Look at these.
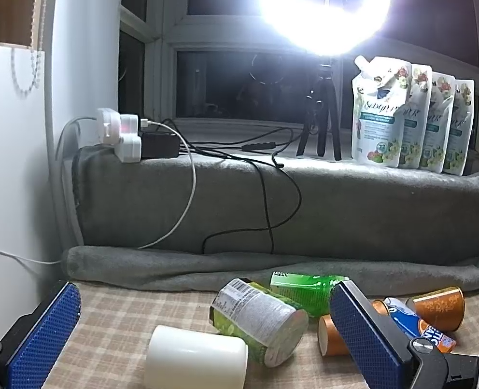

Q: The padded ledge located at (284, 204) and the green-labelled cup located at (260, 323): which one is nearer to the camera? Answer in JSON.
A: {"value": "green-labelled cup"}
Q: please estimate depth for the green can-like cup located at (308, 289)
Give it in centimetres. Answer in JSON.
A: {"value_cm": 38.8}
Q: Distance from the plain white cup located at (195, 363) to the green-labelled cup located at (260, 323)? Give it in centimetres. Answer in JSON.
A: {"value_cm": 8.4}
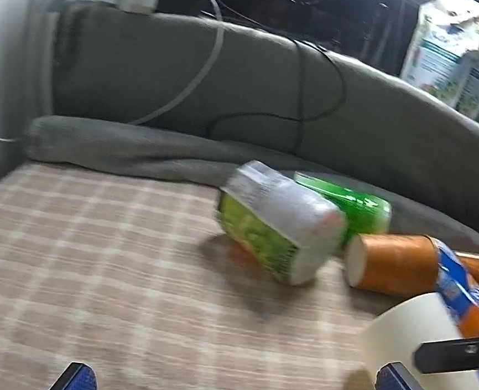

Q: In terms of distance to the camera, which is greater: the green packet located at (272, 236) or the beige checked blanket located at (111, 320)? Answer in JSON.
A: {"value": "green packet"}
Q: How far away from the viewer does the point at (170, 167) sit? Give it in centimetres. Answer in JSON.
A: {"value_cm": 40.4}
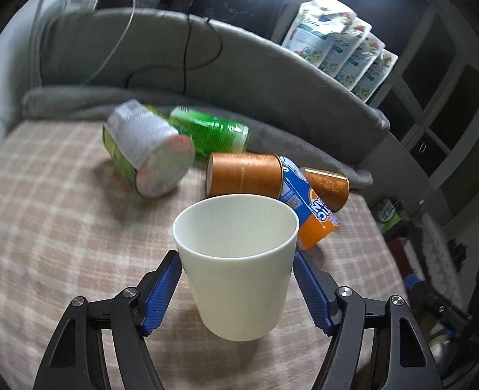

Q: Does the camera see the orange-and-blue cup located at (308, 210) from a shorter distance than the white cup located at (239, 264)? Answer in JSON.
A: {"value": false}
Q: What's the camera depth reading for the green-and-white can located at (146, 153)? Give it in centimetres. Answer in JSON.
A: {"value_cm": 15.5}
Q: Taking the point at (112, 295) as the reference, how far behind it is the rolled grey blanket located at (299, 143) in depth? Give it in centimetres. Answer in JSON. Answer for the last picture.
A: {"value_cm": 24.1}
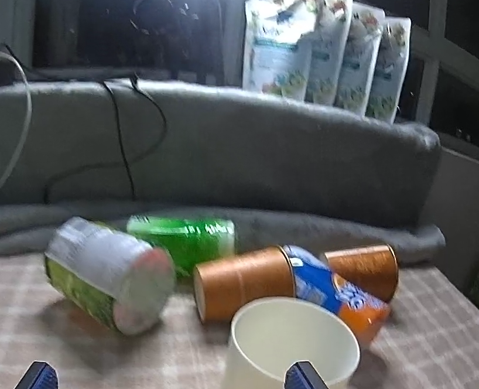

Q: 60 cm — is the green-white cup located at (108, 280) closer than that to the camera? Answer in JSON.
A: {"value": true}
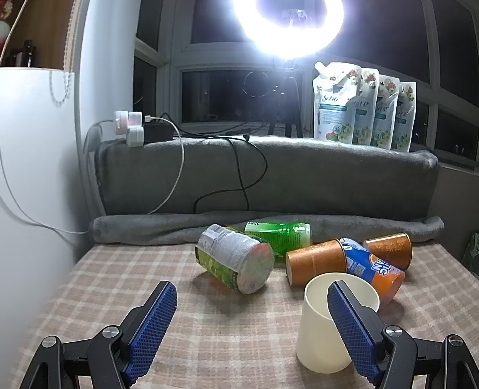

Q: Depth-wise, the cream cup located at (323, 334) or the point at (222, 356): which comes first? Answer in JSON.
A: {"value": "cream cup located at (323, 334)"}
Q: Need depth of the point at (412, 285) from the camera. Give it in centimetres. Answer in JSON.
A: {"value_cm": 31.0}
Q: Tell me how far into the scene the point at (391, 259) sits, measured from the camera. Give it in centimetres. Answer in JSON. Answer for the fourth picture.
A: {"value_cm": 38.3}
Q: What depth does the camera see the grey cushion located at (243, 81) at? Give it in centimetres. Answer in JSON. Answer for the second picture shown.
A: {"value_cm": 40.4}
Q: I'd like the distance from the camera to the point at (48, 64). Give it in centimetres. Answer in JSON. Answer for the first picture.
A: {"value_cm": 39.8}
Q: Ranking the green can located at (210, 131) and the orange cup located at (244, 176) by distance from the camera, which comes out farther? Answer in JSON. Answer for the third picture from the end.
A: {"value": "green can"}
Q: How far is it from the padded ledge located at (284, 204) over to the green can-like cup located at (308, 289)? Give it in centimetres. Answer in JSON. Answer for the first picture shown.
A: {"value_cm": 13.5}
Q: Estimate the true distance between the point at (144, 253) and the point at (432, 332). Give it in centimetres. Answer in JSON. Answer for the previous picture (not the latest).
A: {"value_cm": 34.8}
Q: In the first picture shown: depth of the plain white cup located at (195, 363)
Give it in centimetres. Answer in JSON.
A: {"value_cm": 24.5}
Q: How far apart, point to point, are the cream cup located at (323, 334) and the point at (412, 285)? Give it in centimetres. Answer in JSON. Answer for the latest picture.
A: {"value_cm": 27.4}
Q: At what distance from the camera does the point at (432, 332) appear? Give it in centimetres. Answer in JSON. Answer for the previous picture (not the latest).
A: {"value_cm": 37.3}
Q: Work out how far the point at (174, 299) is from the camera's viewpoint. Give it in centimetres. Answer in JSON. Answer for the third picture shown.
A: {"value_cm": 14.9}
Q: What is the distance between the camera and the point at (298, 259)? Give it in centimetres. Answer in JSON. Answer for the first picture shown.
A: {"value_cm": 47.5}
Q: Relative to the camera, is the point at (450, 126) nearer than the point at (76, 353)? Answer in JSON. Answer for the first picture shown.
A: {"value": false}
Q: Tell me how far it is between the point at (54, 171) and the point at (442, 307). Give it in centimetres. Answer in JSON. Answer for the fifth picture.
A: {"value_cm": 76.1}
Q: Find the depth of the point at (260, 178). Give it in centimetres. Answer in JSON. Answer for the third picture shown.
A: {"value_cm": 22.5}
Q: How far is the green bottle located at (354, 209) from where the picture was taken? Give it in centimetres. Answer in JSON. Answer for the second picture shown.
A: {"value_cm": 35.9}
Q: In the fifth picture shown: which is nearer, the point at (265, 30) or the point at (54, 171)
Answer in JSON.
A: {"value": "point at (54, 171)"}
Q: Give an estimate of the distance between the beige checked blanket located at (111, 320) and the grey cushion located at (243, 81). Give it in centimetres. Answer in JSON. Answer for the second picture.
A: {"value_cm": 30.9}
